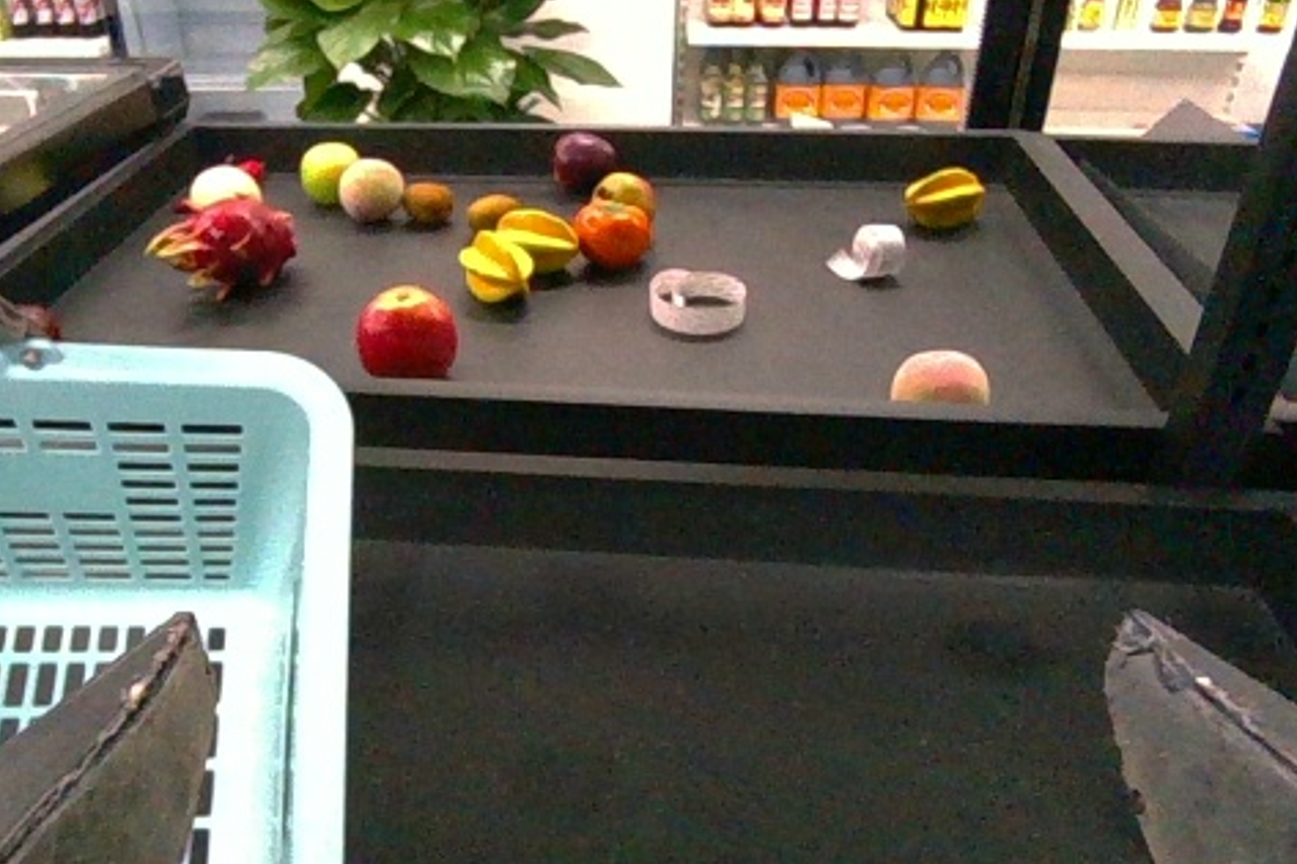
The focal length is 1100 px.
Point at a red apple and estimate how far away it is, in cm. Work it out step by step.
Position in the image: (401, 330)
Endpoints: (355, 333), (456, 333)
Apparent span = 456 - 355 = 101 px
Real span ≈ 9.2 cm
Depth = focal length * real span / apparent span = 1100 * 9.2 / 101 = 100.2 cm
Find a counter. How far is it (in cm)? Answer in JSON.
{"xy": [1040, 314], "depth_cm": 111.1}
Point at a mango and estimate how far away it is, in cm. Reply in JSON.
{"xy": [327, 168], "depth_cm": 136.0}
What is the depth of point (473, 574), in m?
0.773
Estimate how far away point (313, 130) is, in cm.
149.1
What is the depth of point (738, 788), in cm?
61.4
